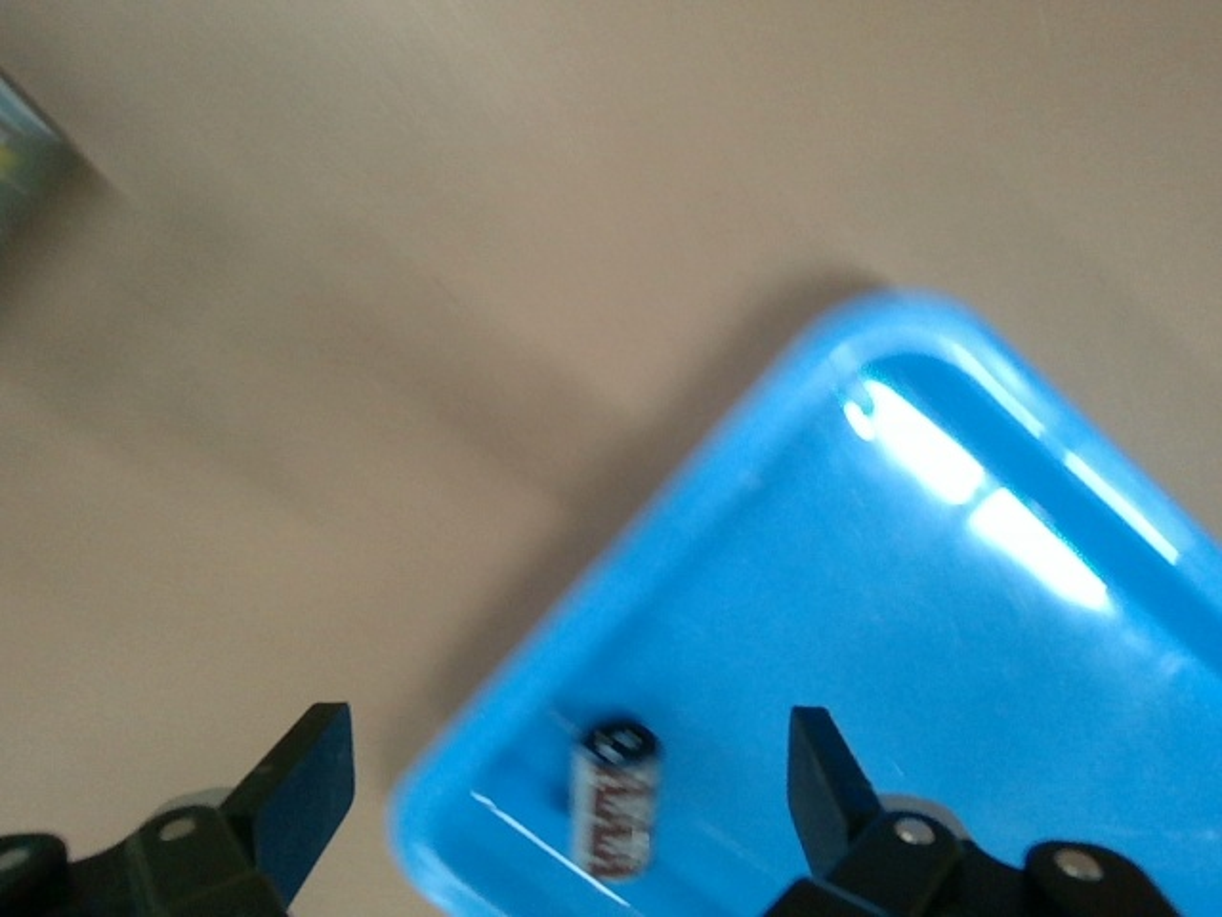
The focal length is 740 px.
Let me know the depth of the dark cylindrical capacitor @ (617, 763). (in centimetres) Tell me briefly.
Relative to the camera, the dark cylindrical capacitor @ (617, 763) sits at a depth of 24.5 cm.
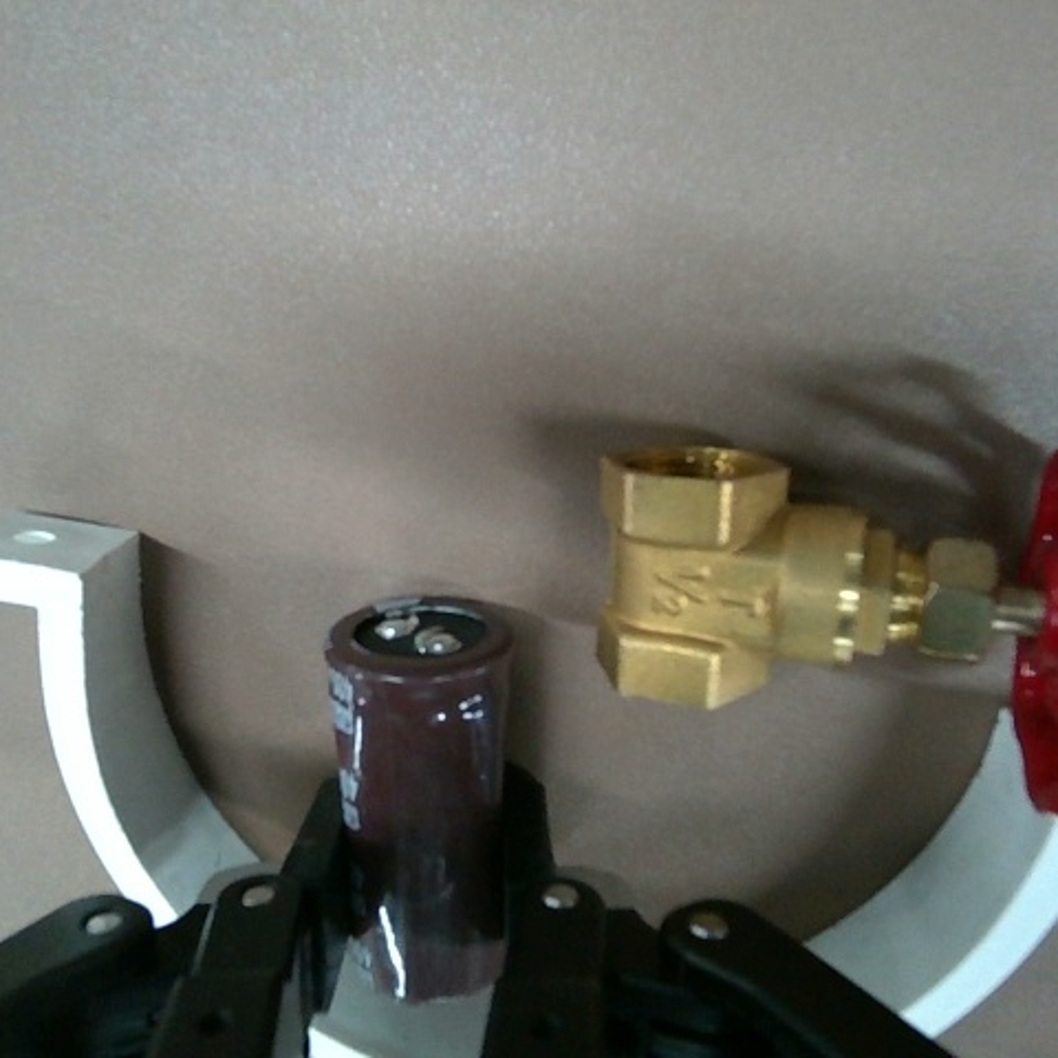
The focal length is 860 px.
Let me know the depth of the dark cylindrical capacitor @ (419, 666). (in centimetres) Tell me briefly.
Relative to the camera, the dark cylindrical capacitor @ (419, 666) sits at a depth of 12.8 cm.
